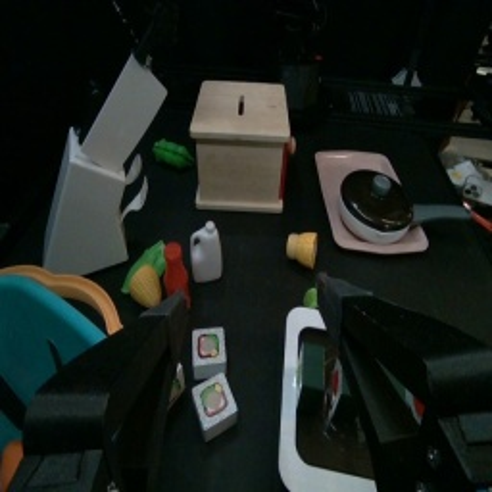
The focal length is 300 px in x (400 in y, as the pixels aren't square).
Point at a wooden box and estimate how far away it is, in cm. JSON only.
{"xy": [239, 131], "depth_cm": 42.8}
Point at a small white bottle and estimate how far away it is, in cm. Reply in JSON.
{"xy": [206, 248], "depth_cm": 38.0}
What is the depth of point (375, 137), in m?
0.661
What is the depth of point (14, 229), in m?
0.439
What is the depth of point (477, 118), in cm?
72.6
